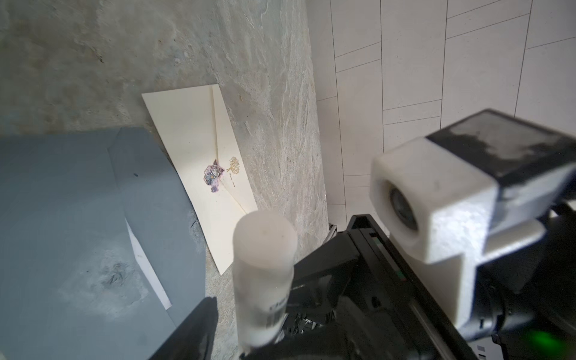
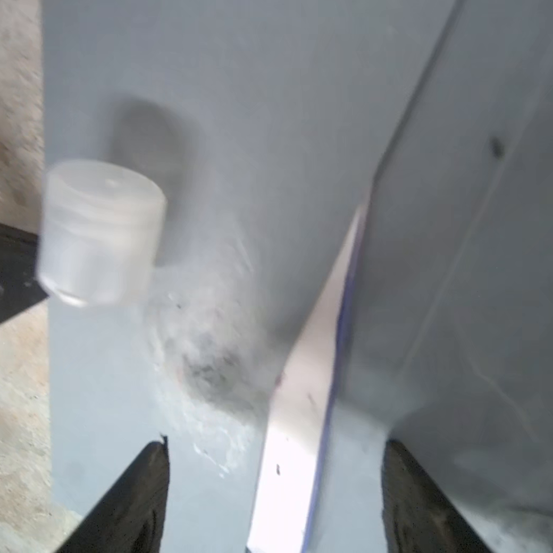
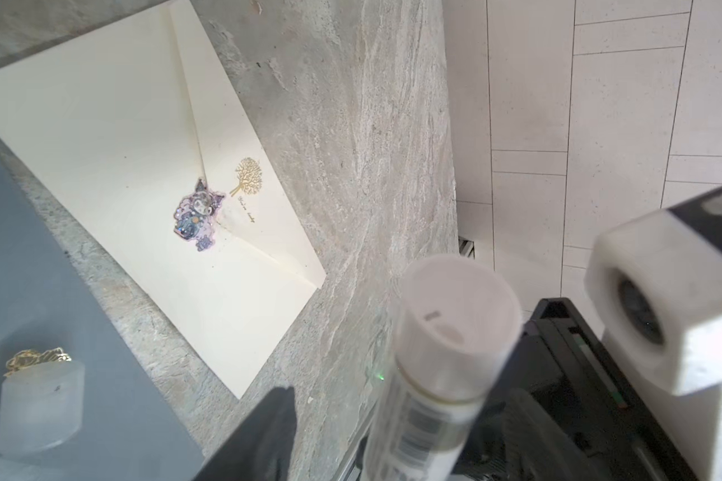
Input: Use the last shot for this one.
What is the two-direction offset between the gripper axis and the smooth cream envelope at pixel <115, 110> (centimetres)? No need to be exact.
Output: Left 14 centimetres, up 4 centimetres
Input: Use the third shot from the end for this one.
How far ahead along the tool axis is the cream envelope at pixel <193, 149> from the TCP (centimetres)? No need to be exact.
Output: 18 centimetres
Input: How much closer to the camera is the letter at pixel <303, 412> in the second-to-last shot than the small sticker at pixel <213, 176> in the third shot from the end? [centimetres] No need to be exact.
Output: 17 centimetres
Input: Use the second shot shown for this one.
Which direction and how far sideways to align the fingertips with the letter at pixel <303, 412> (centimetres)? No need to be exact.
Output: Right 1 centimetre
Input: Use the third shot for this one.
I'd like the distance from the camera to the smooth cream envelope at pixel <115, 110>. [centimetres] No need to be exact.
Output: 19 centimetres
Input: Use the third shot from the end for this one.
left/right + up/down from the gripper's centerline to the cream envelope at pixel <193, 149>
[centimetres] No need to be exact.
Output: Left 10 centimetres, up 2 centimetres
